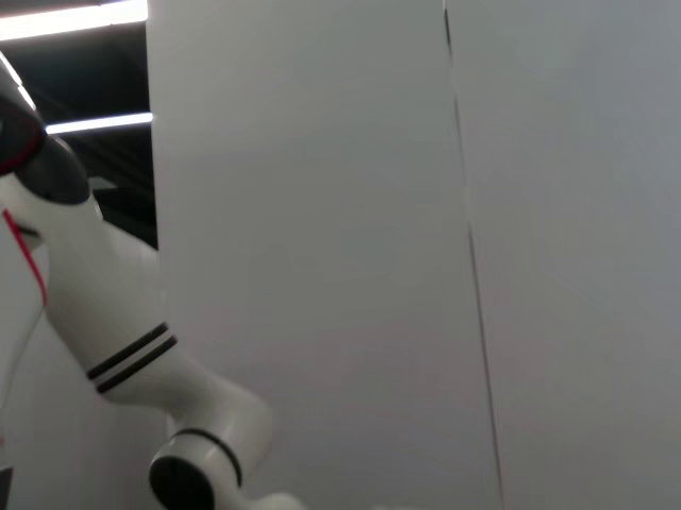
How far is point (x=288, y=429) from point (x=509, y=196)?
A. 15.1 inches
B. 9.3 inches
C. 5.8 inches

A. 15.1 inches

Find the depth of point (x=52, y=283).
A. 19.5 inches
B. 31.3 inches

A. 19.5 inches

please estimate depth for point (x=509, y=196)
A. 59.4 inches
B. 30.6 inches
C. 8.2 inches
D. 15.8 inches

B. 30.6 inches

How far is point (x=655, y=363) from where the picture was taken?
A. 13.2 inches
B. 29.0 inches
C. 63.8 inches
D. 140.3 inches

B. 29.0 inches

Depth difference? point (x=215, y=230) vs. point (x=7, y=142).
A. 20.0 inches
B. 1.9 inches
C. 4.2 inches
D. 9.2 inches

A. 20.0 inches

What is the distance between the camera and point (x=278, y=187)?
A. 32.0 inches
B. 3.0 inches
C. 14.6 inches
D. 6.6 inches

A. 32.0 inches

